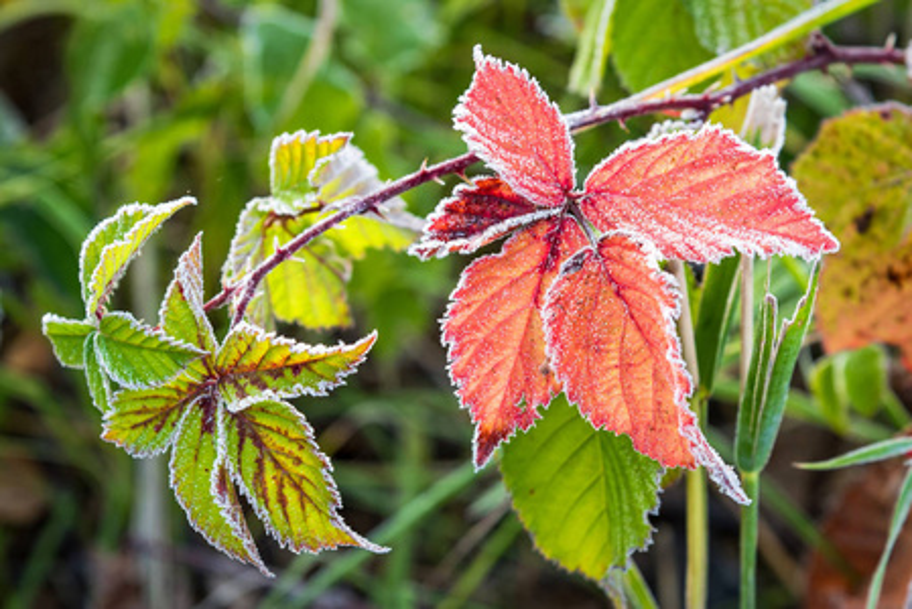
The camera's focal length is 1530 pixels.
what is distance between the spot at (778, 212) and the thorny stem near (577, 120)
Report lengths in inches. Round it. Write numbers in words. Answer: two inches
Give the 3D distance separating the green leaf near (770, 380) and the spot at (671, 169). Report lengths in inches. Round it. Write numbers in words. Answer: three inches
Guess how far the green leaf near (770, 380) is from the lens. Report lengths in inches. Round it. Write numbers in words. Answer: fourteen inches
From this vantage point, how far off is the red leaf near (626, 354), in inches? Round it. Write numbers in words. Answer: twelve inches
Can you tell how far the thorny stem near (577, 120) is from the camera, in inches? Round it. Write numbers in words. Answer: thirteen inches
